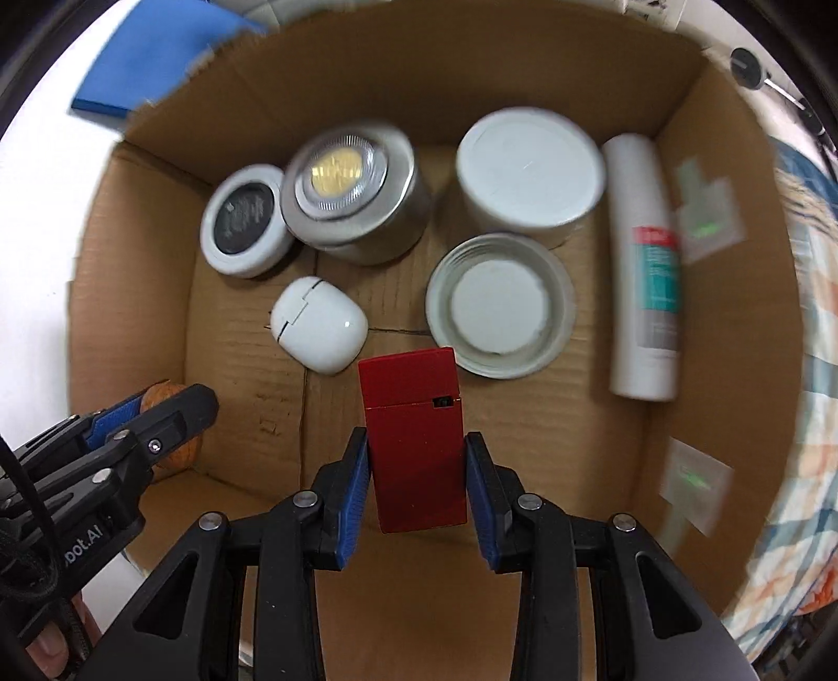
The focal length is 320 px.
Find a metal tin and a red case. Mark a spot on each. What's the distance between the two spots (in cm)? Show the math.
Metal tin: at (353, 197), depth ≈ 13.1 cm
Red case: at (411, 391), depth ≈ 12.1 cm
Gap across the image ≈ 9.0 cm
Depth gap = 13.1 - 12.1 = 1.0 cm
Distance = √(gap across the image² + depth gap²) = √(9.0² + 1.0²) = 9.1 cm
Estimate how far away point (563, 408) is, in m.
0.163
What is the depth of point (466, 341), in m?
0.149
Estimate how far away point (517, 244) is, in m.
0.138
